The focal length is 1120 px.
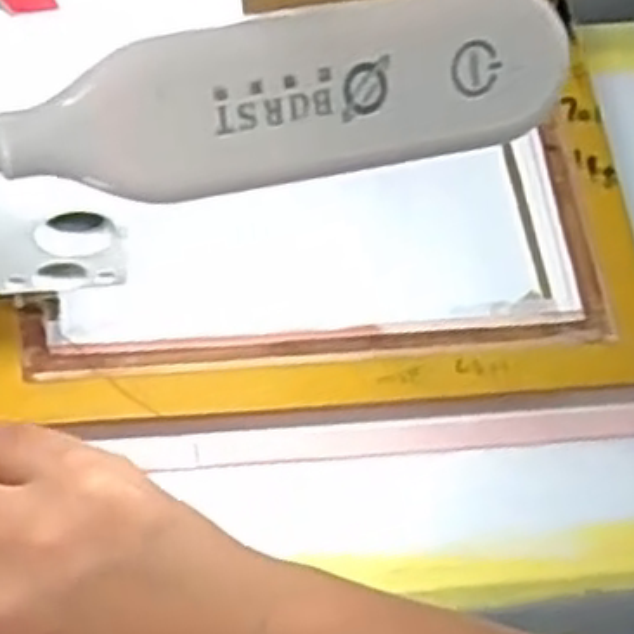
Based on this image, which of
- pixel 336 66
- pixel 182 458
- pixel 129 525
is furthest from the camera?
pixel 182 458

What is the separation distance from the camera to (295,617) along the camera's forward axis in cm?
28.2

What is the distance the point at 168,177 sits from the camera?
0.20 meters

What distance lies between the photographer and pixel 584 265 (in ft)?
1.34

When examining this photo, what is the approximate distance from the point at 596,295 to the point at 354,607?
0.17 m

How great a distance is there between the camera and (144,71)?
196 millimetres

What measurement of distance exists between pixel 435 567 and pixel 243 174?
193mm

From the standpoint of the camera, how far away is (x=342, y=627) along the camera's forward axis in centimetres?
28.3

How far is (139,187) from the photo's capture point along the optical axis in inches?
7.88

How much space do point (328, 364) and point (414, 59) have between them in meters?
0.17

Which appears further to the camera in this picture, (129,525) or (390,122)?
(129,525)

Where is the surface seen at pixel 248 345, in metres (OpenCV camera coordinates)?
(-0.023, 0.010, 0.374)

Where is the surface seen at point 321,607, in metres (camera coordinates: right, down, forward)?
(0.001, 0.075, 0.286)

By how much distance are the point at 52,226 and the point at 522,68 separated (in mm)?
119

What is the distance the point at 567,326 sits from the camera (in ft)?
1.30

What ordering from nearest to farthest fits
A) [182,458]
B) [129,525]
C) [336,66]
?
[336,66]
[129,525]
[182,458]

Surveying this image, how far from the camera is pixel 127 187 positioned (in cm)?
19.9

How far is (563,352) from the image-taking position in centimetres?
38.8

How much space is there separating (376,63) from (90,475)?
124mm

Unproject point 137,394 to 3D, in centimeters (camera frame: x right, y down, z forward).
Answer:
(-5.7, 2.4, 35.3)

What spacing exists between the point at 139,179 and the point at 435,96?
5.8 centimetres
